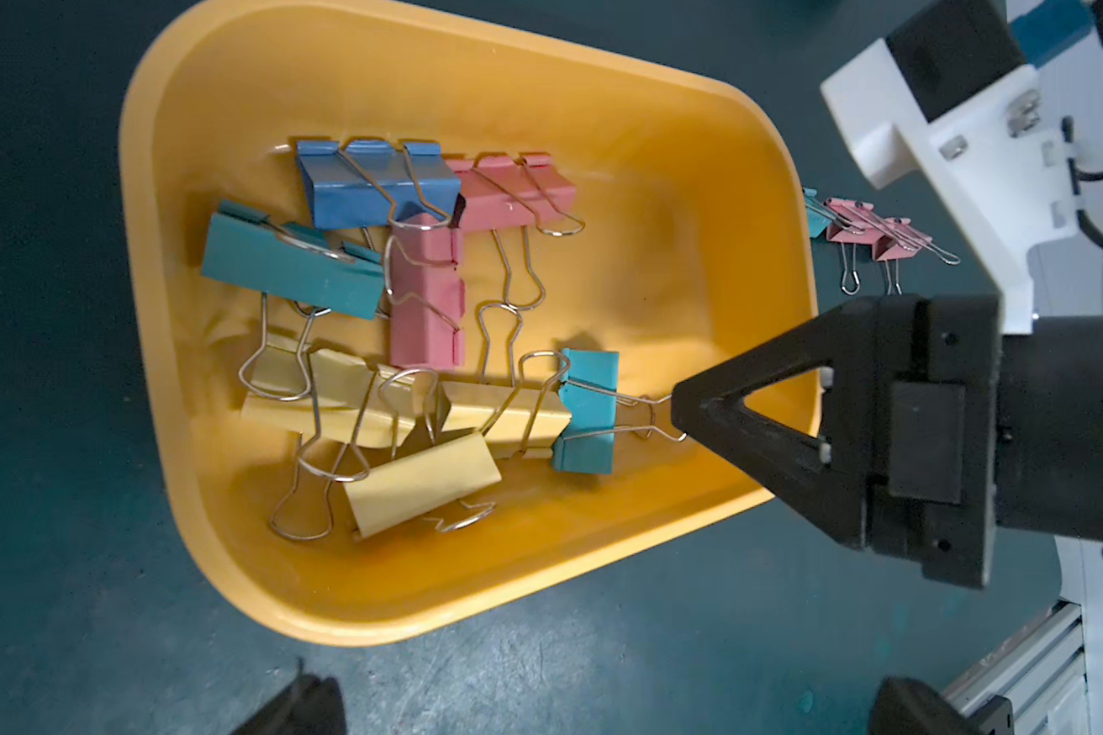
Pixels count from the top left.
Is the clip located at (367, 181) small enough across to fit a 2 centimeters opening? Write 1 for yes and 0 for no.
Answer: 0
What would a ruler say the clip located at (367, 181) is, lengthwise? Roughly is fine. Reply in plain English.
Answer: 5 centimeters, roughly.
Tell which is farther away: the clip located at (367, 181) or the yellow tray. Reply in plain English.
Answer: The yellow tray sits farther back.
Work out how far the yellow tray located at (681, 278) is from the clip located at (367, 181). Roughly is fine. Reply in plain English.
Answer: 16 centimeters or so.
